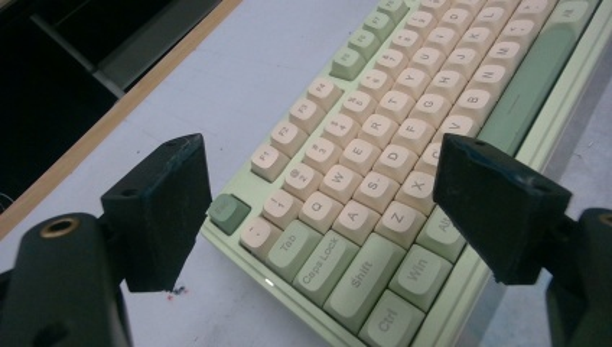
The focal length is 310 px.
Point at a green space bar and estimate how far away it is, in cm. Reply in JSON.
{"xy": [516, 112], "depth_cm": 14.9}
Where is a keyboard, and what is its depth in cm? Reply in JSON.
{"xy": [472, 68], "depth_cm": 17.5}
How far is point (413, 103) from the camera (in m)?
0.177
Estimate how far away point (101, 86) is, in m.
1.416
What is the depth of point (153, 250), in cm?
7.3
